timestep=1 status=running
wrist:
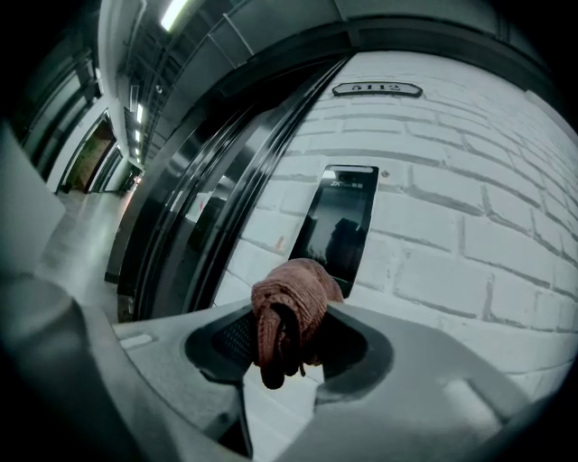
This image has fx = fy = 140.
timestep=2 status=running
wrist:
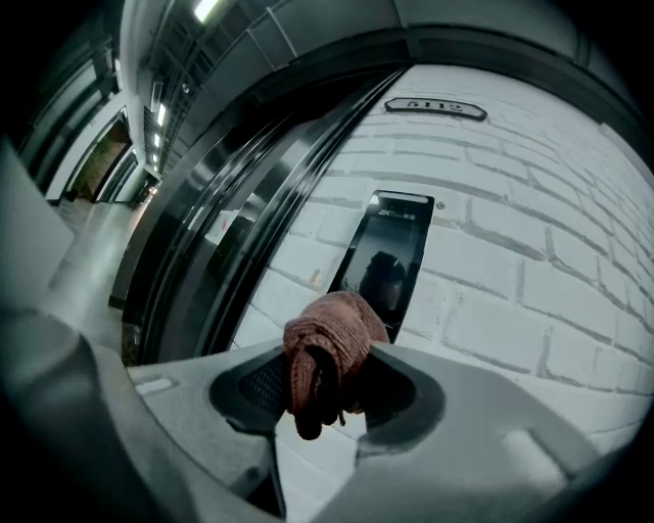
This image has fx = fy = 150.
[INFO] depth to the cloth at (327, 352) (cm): 7
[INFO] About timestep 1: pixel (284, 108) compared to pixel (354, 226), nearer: pixel (354, 226)
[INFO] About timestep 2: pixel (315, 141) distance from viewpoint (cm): 25
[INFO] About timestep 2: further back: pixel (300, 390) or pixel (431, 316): pixel (431, 316)
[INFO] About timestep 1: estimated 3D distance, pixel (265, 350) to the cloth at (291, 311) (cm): 3
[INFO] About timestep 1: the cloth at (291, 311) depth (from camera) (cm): 7
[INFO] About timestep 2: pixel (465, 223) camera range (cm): 14
